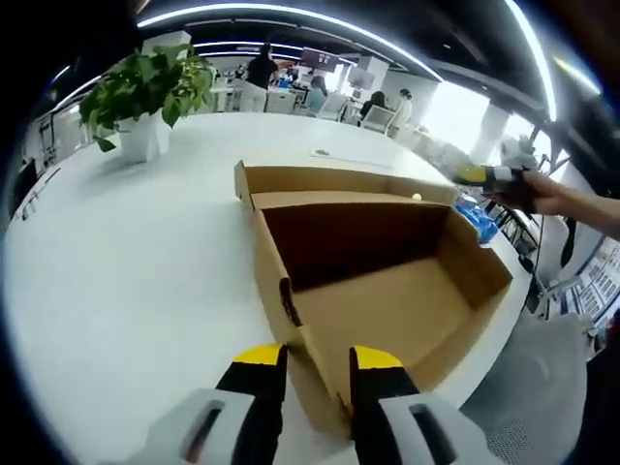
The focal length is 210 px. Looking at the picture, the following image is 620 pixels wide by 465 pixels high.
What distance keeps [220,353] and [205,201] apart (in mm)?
221

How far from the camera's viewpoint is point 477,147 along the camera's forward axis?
108.78 inches

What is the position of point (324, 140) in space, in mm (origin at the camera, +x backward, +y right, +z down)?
(-603, 17, -365)

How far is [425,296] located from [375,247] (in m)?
0.091

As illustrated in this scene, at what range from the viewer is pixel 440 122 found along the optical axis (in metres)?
3.195

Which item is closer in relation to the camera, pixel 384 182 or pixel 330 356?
pixel 330 356

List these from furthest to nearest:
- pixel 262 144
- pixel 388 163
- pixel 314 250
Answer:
pixel 388 163, pixel 262 144, pixel 314 250

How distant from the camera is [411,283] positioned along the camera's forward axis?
0.234m

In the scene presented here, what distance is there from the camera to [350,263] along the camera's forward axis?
0.228 metres

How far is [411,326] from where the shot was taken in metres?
0.190

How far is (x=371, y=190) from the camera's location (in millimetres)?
340

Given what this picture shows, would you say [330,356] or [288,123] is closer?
[330,356]

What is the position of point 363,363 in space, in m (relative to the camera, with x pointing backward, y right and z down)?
(-0.087, 0.022, 0.054)

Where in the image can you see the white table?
[126, 263]

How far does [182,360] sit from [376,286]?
0.682 ft

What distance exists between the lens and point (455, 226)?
250 mm

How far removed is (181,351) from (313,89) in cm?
287.5

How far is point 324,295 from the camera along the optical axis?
19.3 cm

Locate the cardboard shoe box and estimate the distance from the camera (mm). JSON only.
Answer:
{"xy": [387, 281], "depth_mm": 226}
